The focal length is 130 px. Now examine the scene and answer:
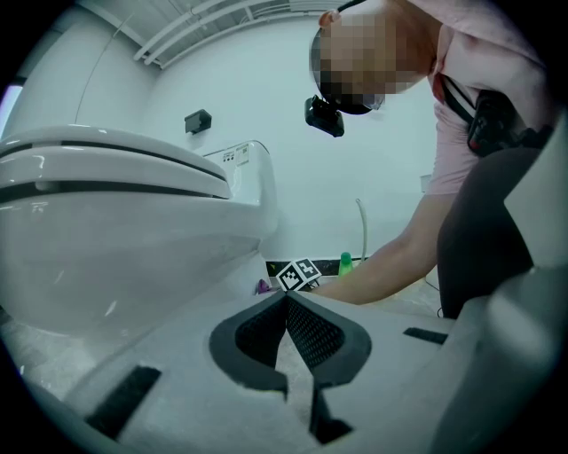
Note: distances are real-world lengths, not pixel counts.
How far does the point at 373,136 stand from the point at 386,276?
31.04 inches

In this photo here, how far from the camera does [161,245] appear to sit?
0.105 meters

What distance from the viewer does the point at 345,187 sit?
25.91 inches

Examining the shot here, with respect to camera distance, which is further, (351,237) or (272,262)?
(272,262)

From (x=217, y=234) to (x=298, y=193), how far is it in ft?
1.863

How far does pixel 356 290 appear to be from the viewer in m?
0.242

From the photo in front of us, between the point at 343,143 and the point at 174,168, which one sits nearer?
the point at 174,168

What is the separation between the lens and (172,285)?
0.456 feet

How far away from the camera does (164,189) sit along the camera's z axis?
0.107 meters

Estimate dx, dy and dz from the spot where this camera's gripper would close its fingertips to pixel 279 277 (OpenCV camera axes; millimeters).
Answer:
(-21, 81, 224)

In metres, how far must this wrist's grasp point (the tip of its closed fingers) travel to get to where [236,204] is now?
0.187

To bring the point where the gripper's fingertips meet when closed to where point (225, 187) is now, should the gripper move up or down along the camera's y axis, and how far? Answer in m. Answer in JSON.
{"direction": "up", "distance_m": 0.130}

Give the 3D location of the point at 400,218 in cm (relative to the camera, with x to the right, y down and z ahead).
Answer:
(66.3, -4.4, 62.2)

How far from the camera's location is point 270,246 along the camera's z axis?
75.5cm

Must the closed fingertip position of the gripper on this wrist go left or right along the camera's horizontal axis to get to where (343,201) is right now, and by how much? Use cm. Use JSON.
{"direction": "right", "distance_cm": 30.2}

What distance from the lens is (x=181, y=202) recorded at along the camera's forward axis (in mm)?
129

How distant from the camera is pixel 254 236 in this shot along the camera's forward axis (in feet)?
1.101

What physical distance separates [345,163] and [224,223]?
0.696m

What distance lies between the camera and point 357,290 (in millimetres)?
241

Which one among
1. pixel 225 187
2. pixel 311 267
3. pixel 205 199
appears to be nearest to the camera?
pixel 205 199

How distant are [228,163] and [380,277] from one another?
1.711 feet

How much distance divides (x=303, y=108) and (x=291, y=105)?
7.4 cm

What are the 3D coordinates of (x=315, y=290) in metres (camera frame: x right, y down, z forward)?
(0.076, 0.157, 0.304)

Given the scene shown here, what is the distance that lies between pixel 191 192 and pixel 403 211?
0.926 meters

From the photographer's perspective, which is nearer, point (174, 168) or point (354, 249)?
point (174, 168)

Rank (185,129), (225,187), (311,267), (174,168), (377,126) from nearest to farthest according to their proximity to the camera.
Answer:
(174,168), (225,187), (311,267), (377,126), (185,129)

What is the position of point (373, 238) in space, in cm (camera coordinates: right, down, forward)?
(48.9, 7.0, 65.7)
